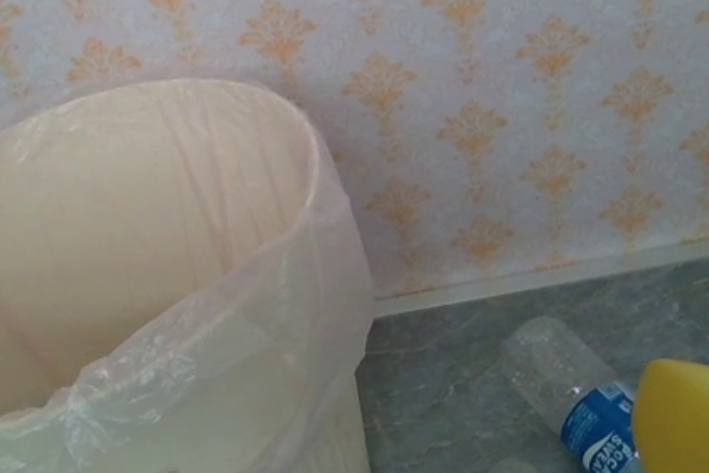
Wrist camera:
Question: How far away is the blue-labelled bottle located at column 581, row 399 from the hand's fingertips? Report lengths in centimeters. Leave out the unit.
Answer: 42.9

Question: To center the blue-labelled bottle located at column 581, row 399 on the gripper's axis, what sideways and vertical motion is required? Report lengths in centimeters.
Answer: right: 19.2 and down: 28.3

